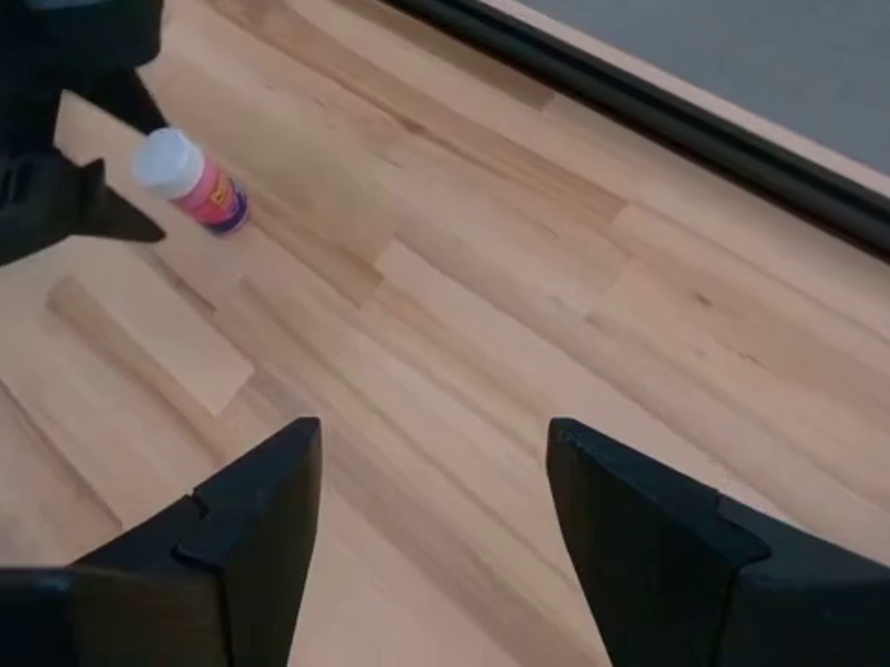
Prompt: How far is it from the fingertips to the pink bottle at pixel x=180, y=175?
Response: ~0.295 meters

